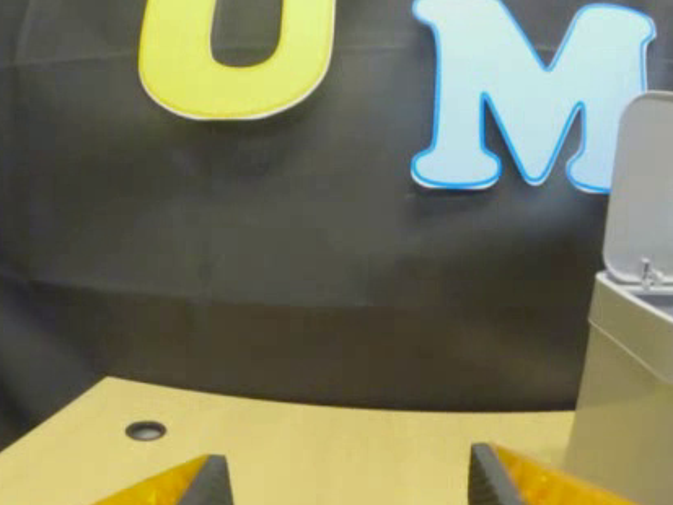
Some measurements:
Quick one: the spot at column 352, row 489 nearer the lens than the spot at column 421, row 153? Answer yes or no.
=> yes
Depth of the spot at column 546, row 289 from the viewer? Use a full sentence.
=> From the viewpoint of this photo, the spot at column 546, row 289 is 65 centimeters away.
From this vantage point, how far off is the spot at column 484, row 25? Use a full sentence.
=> The spot at column 484, row 25 appears at a camera distance of 61 centimeters.
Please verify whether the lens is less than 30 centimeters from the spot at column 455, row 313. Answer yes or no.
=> no
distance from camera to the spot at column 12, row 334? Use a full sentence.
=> The spot at column 12, row 334 sits 76 centimeters from the camera.
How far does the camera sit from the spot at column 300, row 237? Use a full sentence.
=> The image puts the spot at column 300, row 237 at a depth of 68 centimeters.
